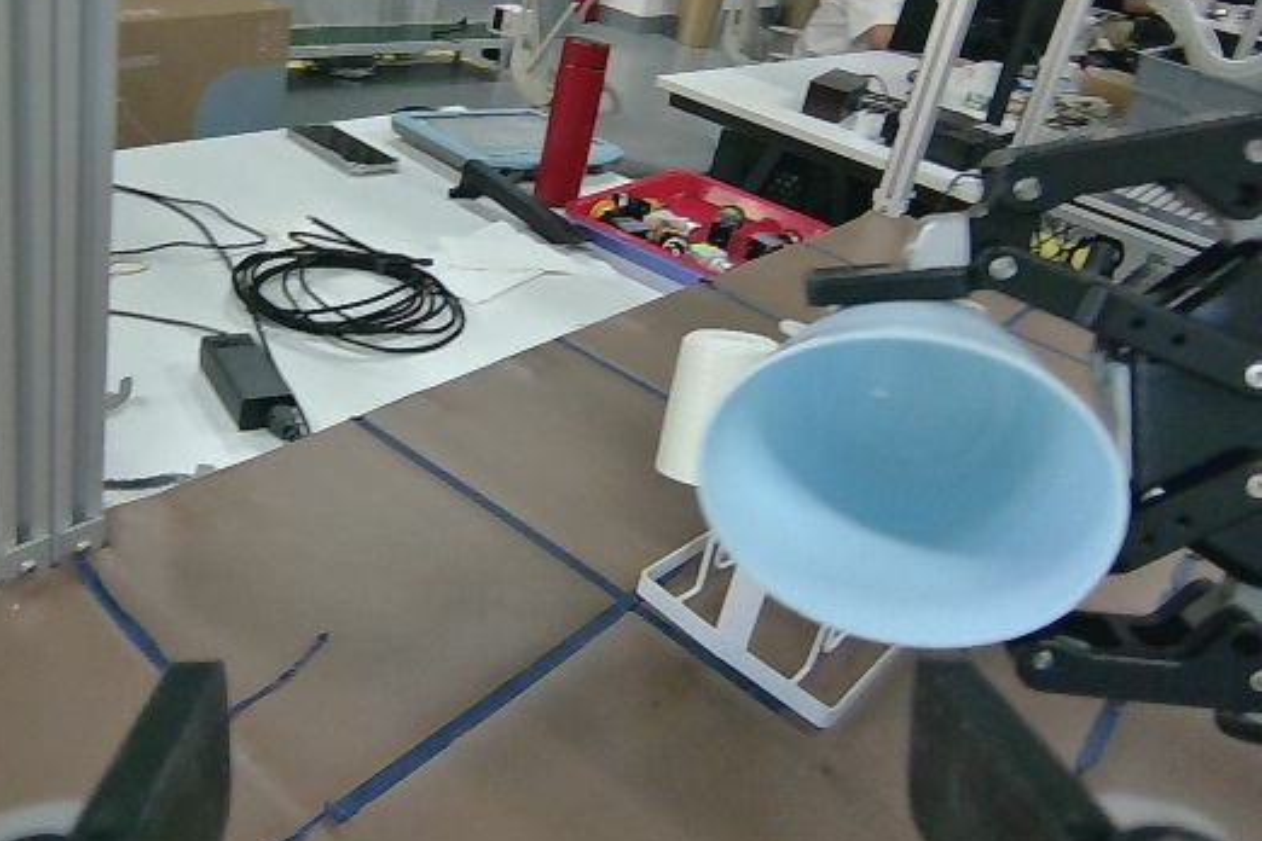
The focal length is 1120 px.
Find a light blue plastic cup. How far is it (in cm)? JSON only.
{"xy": [910, 482], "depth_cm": 28.1}
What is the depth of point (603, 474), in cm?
79.2
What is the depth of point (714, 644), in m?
0.645
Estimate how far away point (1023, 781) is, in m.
0.115
